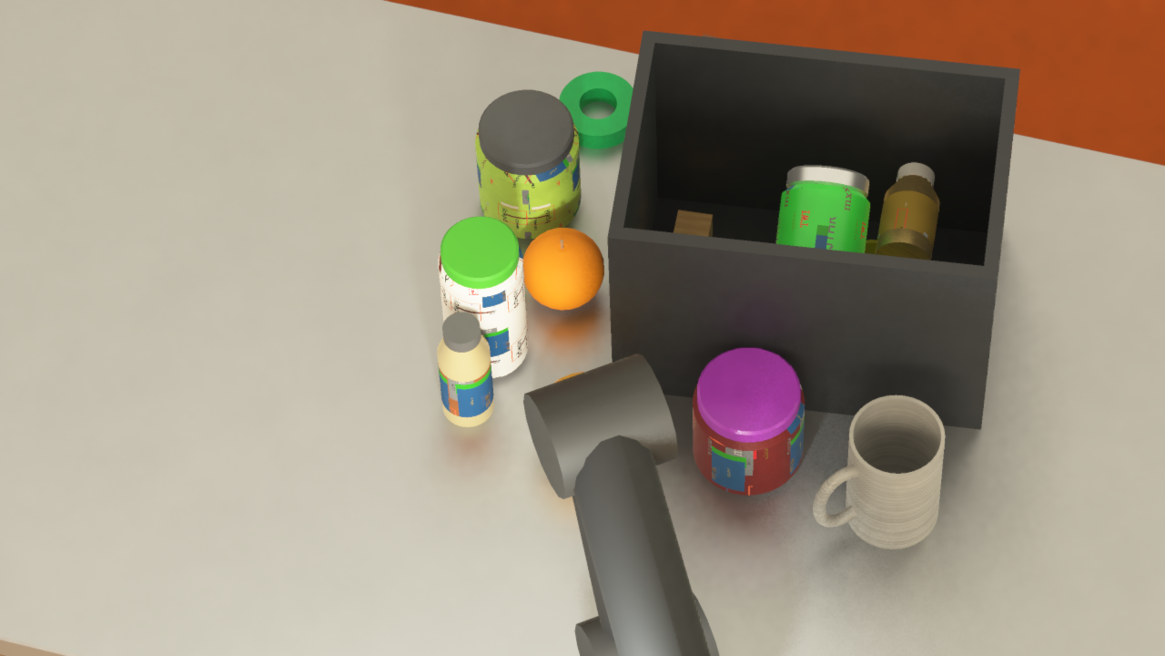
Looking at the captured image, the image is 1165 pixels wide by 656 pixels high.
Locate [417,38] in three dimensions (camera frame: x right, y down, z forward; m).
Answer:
(-0.142, -0.249, 3.615)

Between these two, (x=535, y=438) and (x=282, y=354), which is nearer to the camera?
(x=535, y=438)

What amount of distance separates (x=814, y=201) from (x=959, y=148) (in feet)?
0.517

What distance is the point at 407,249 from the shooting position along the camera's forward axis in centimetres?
349.8

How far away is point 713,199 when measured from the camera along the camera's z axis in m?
3.505

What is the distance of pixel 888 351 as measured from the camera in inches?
130.35

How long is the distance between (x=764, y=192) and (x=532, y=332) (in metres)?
0.226

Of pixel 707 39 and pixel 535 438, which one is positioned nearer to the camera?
pixel 535 438

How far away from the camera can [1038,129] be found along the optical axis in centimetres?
403.7

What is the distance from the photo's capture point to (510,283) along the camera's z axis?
3321 mm

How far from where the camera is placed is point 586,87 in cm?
355.9

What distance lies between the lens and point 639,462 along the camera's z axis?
9.840 feet

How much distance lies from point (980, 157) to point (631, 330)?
0.321 metres

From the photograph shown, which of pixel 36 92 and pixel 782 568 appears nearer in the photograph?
pixel 782 568

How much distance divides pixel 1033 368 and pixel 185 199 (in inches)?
28.48

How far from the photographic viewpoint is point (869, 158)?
3.423 m

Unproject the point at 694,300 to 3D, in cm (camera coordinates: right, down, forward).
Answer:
(8.8, -2.2, 329.0)

